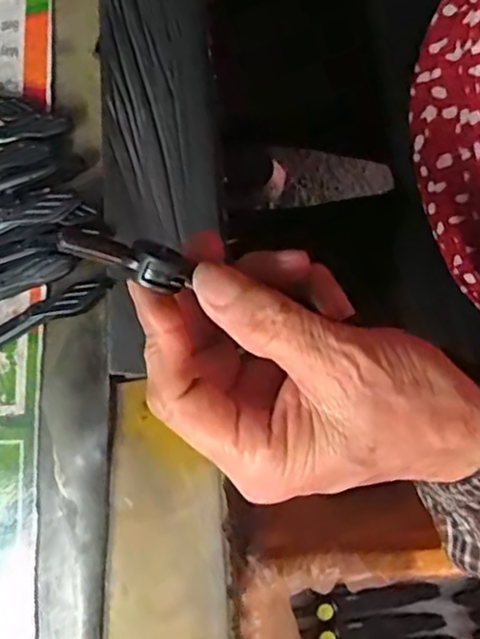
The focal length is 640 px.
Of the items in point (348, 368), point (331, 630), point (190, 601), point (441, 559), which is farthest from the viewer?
point (331, 630)

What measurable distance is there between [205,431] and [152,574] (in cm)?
9.7

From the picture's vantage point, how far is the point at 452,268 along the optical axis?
1.327 ft

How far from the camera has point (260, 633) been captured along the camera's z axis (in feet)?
1.377

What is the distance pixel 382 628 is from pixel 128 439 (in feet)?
1.348

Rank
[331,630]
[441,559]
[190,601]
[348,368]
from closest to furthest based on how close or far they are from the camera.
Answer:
[348,368] → [190,601] → [441,559] → [331,630]

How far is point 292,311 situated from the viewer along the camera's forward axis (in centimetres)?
20.8

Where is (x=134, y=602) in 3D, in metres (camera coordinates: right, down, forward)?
(-0.043, 0.114, 0.273)

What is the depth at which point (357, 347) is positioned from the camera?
0.207 m

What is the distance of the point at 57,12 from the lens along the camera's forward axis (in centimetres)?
29.4

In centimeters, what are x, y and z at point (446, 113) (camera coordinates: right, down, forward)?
(12.3, -12.3, 36.7)

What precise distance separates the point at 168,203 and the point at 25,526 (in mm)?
148

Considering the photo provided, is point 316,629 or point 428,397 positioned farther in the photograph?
point 316,629

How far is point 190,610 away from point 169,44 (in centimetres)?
24.6

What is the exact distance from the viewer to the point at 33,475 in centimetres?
27.7

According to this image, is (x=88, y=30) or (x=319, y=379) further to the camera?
(x=88, y=30)

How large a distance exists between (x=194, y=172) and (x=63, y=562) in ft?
0.564

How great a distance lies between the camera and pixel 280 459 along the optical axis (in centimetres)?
20.8

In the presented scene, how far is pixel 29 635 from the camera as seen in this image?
273 millimetres

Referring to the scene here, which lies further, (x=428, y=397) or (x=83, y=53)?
(x=83, y=53)

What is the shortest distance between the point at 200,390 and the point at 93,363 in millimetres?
85

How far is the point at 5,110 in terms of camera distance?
283 mm

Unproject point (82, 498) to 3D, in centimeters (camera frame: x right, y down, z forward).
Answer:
(-6.5, 7.3, 27.5)
